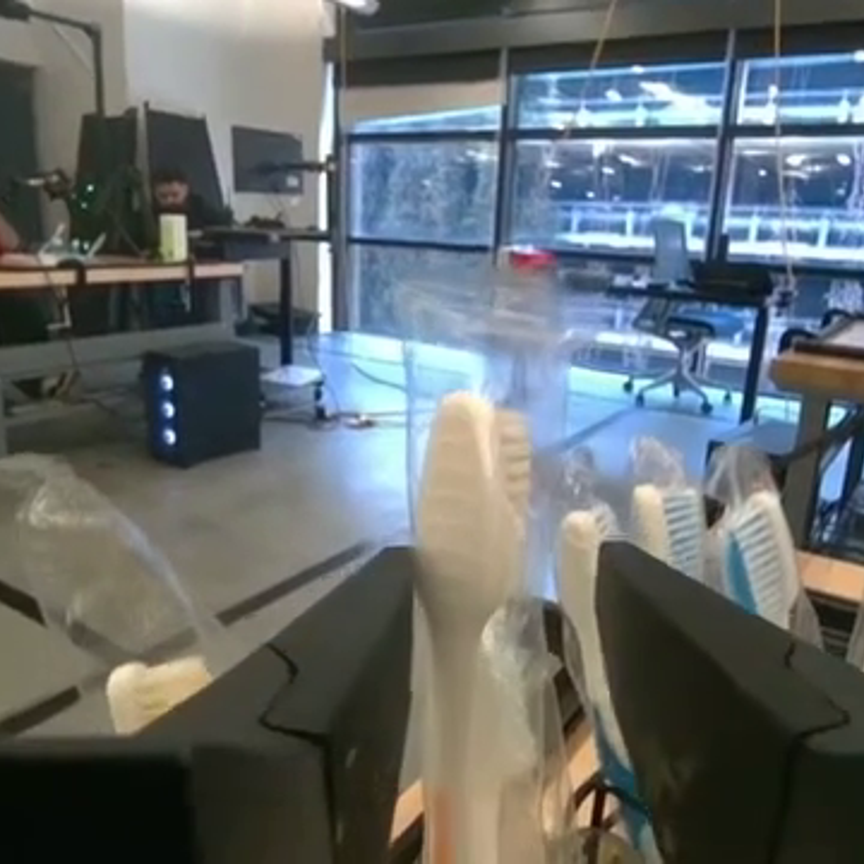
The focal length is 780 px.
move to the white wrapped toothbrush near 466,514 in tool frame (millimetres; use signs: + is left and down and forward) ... [7, -8, 3]
